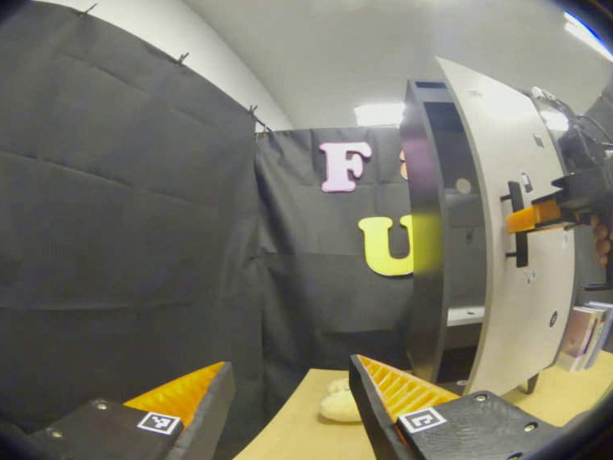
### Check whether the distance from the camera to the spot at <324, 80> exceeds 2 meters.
Yep.

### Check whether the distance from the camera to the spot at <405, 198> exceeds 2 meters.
Nope.

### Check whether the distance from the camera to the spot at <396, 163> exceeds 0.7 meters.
Yep.

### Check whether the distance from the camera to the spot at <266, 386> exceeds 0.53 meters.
Yep.

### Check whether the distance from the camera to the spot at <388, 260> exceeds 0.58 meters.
Yep.

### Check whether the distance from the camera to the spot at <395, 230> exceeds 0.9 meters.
Yep.

